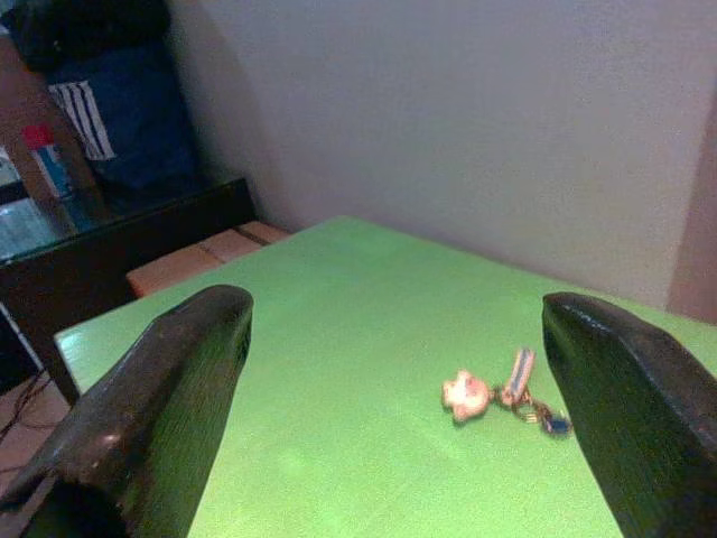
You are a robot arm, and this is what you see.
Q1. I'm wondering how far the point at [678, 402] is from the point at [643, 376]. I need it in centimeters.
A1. 0.6 centimeters.

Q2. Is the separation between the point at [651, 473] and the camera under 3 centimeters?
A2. No.

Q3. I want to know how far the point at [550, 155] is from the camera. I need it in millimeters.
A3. 488 millimeters.

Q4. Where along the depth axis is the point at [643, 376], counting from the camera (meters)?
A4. 0.068 meters.

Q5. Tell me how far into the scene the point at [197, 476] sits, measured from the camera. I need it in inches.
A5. 3.0 inches.

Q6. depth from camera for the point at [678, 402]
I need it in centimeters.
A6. 6.2 centimeters.

